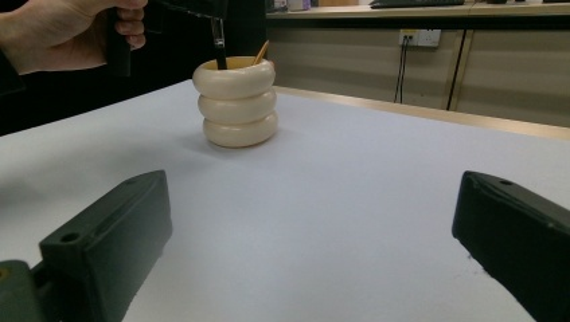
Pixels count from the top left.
Tell me which of the point at [410, 38] and the point at [373, 173] is more distant from the lens.
Answer: the point at [410, 38]
Is it the case that the point at [496, 161] lies farther from the camera than the point at [179, 239]? Return a boolean.
Answer: true
In this photo, does the point at [131, 47] lie less than 80cm from the point the shot was taken from? Return a boolean.
Answer: true
